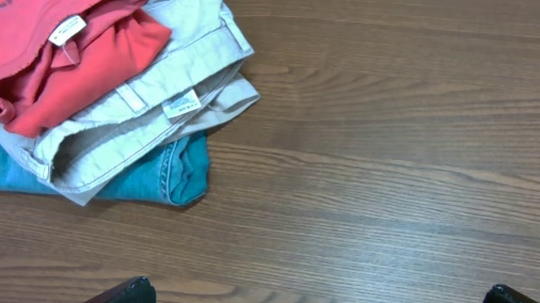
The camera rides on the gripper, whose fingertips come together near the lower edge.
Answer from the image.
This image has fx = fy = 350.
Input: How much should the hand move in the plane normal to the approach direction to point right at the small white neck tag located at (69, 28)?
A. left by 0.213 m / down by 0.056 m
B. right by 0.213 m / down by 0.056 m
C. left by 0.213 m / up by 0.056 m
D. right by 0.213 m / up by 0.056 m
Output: C
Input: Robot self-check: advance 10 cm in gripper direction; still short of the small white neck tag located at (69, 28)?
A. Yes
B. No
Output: A
